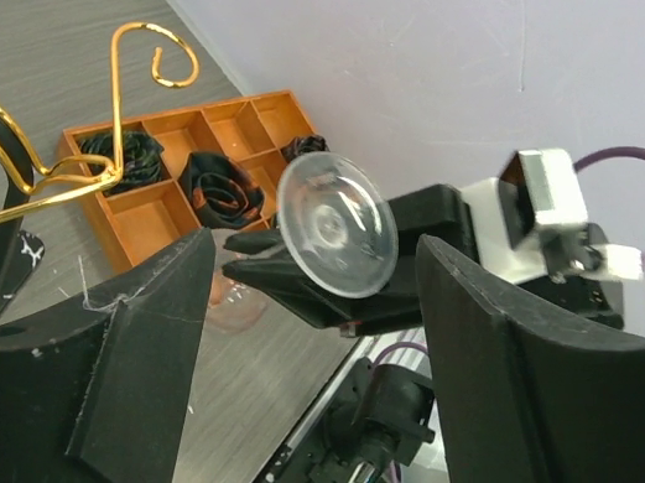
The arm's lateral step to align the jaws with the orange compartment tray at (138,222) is 8 inches to the left.
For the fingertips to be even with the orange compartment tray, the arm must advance 9 inches.
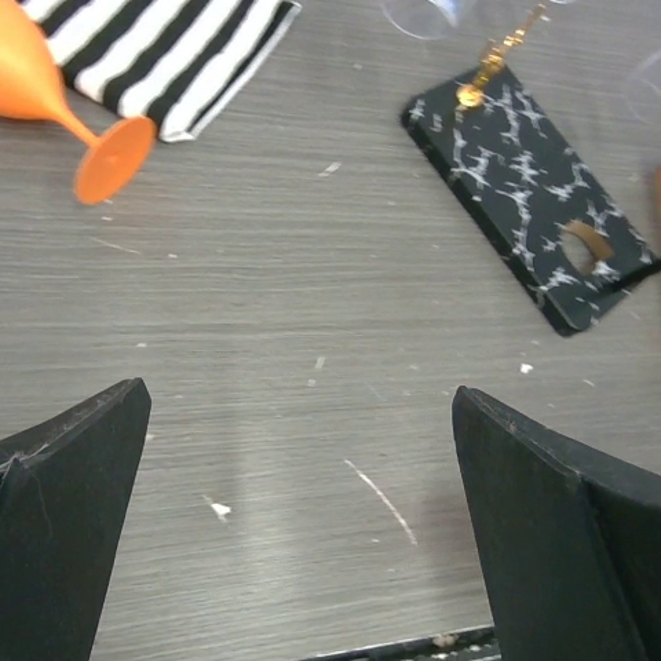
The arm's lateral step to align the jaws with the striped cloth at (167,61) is 5 inches to the left.
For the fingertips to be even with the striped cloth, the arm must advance 15 inches.
